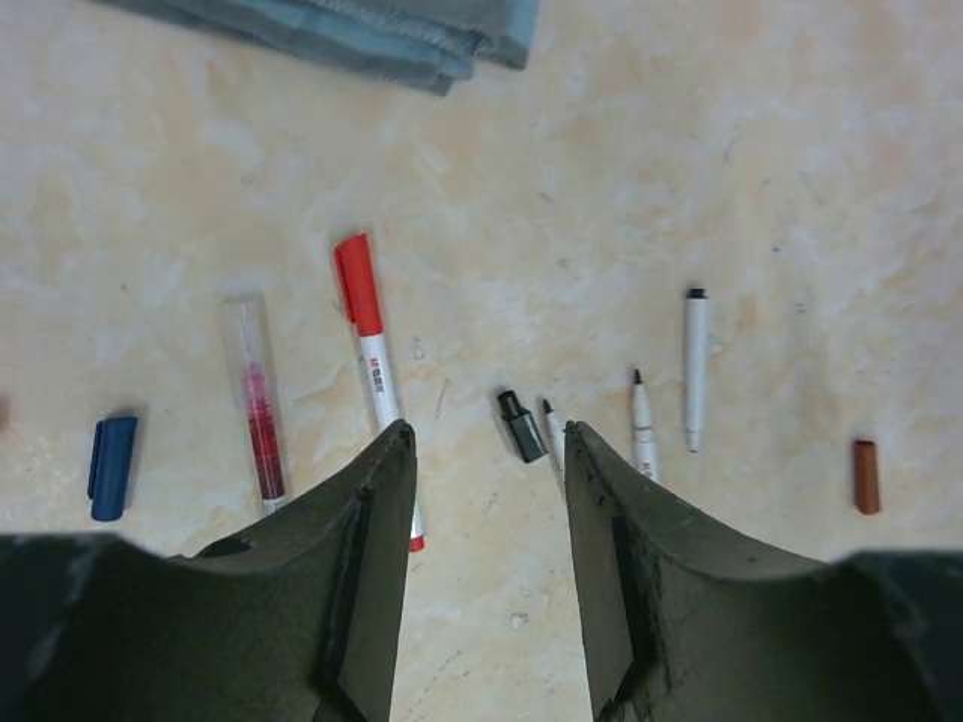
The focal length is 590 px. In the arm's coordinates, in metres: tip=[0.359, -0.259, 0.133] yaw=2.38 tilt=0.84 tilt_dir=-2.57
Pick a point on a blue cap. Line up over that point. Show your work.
Blue cap: pixel (110, 465)
Going straight down, the gripper lands at: (427, 388)
Offset right in the picture ~ -0.125 m
Offset up in the picture ~ -0.025 m
Picture right, in the arm's axes = (cos(yaw), sin(yaw)) = (cos(2.38), sin(2.38)) = (-0.724, 0.690)
Picture up, in the arm's axes = (-sin(yaw), cos(yaw)) = (-0.690, -0.724)
Move = offset right * picture right + offset up * picture up = -0.125 * (-0.724, 0.690) + (-0.025) * (-0.690, -0.724) = (0.108, -0.068) m
Goal = tip + move = (0.359, -0.259) + (0.108, -0.068) = (0.467, -0.327) m
Distance to move = sqrt(0.108**2 + (-0.068)**2) = 0.128 m
Lined up already (within 0.02 m)? 0.128 >= 0.02, so no
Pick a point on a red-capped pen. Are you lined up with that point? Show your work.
Red-capped pen: pixel (369, 376)
Going straight down, the gripper lands at: (427, 388)
Offset right in the picture ~ -0.026 m
Offset up in the picture ~ 0.007 m
Picture right, in the arm's axes = (cos(yaw), sin(yaw)) = (cos(2.38), sin(2.38)) = (-0.724, 0.690)
Picture up, in the arm's axes = (-sin(yaw), cos(yaw)) = (-0.690, -0.724)
Move = offset right * picture right + offset up * picture up = -0.026 * (-0.724, 0.690) + 0.007 * (-0.690, -0.724) = (0.014, -0.023) m
Goal = tip + move = (0.359, -0.259) + (0.014, -0.023) = (0.373, -0.282) m
Distance to move = sqrt(0.014**2 + (-0.023)**2) = 0.027 m
Lined up (within 0.02 m)? 0.027 >= 0.02, so no
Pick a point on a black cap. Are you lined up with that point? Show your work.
Black cap: pixel (519, 427)
Going straight down, the gripper lands at: (427, 388)
Offset right in the picture ~ 0.041 m
Offset up in the picture ~ -0.019 m
Picture right, in the arm's axes = (cos(yaw), sin(yaw)) = (cos(2.38), sin(2.38)) = (-0.724, 0.690)
Picture up, in the arm's axes = (-sin(yaw), cos(yaw)) = (-0.690, -0.724)
Move = offset right * picture right + offset up * picture up = 0.041 * (-0.724, 0.690) + (-0.019) * (-0.690, -0.724) = (-0.017, 0.042) m
Goal = tip + move = (0.359, -0.259) + (-0.017, 0.042) = (0.342, -0.217) m
Distance to move = sqrt((-0.017)**2 + 0.042**2) = 0.045 m
Lined up (within 0.02 m)? 0.045 >= 0.02, so no
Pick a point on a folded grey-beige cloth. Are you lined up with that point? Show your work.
Folded grey-beige cloth: pixel (378, 36)
Going straight down, the gripper lands at: (427, 388)
Offset right in the picture ~ -0.021 m
Offset up in the picture ~ 0.141 m
Picture right, in the arm's axes = (cos(yaw), sin(yaw)) = (cos(2.38), sin(2.38)) = (-0.724, 0.690)
Picture up, in the arm's axes = (-sin(yaw), cos(yaw)) = (-0.690, -0.724)
Move = offset right * picture right + offset up * picture up = -0.021 * (-0.724, 0.690) + 0.141 * (-0.690, -0.724) = (-0.082, -0.117) m
Goal = tip + move = (0.359, -0.259) + (-0.082, -0.117) = (0.277, -0.376) m
Distance to move = sqrt((-0.082)**2 + (-0.117)**2) = 0.143 m
Lined up (within 0.02 m)? 0.143 >= 0.02, so no
